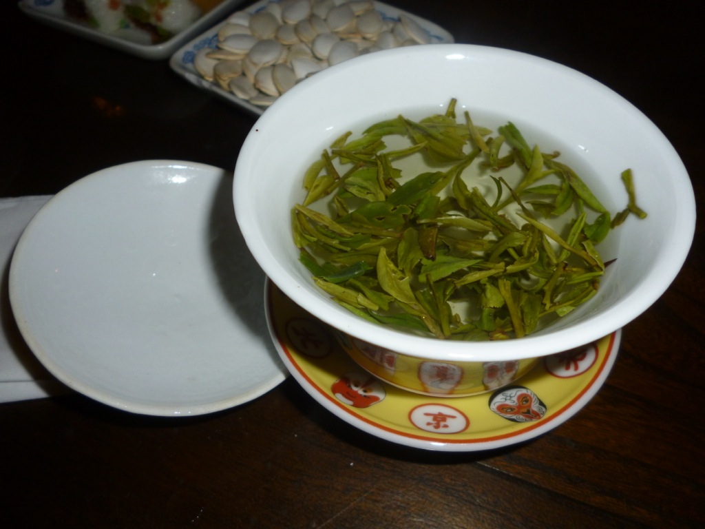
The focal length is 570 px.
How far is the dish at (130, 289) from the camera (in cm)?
18.7
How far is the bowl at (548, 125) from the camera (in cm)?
16.3
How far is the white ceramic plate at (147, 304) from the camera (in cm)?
18.7
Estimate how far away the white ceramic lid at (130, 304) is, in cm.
18.7
